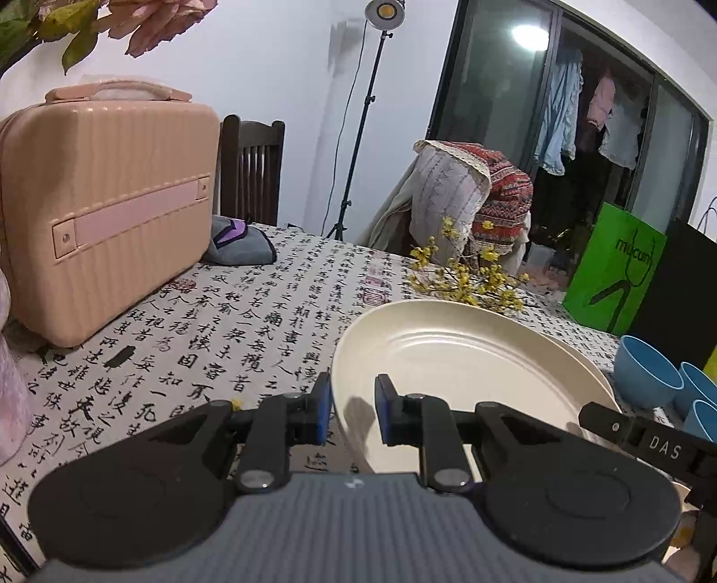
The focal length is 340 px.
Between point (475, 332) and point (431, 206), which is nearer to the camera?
point (475, 332)

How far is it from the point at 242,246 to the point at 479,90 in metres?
1.918

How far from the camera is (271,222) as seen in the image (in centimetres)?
116.2

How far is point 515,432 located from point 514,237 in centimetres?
119.5

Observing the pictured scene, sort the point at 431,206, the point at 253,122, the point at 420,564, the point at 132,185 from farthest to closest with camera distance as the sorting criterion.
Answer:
the point at 431,206 → the point at 253,122 → the point at 132,185 → the point at 420,564

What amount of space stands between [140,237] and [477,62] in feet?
7.033

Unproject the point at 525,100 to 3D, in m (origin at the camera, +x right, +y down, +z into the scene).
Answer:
(1.091, -1.268, 1.669)

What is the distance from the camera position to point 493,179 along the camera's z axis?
102.7 cm

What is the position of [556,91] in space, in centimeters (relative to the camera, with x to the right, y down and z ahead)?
(165.2, -170.3, 199.7)

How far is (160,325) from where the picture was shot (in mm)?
337

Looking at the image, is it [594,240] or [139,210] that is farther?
[594,240]

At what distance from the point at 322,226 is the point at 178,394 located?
1737mm

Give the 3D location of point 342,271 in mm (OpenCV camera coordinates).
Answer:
(-23, -48, 584)

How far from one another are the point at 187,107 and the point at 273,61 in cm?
75.7

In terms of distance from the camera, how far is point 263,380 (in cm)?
30.9

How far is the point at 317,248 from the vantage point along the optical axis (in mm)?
655

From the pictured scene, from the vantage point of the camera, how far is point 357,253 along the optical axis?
0.685 metres

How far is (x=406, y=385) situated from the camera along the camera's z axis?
0.185 meters

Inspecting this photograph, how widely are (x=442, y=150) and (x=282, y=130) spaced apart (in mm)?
581

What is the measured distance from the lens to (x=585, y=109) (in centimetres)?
197.1

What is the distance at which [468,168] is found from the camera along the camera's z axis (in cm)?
103.0

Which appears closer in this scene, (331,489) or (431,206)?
(331,489)

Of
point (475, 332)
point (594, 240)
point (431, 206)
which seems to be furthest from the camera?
point (431, 206)
